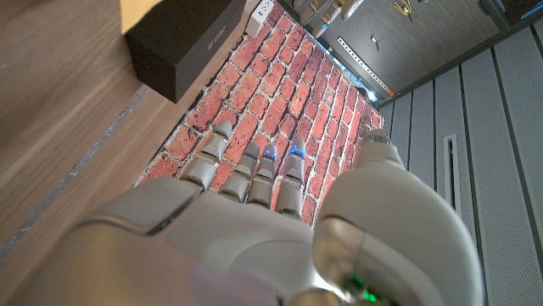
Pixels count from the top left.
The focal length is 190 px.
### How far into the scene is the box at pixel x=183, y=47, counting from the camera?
20.4 cm

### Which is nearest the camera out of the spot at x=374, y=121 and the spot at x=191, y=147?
The spot at x=191, y=147

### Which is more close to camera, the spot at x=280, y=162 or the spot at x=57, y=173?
The spot at x=57, y=173

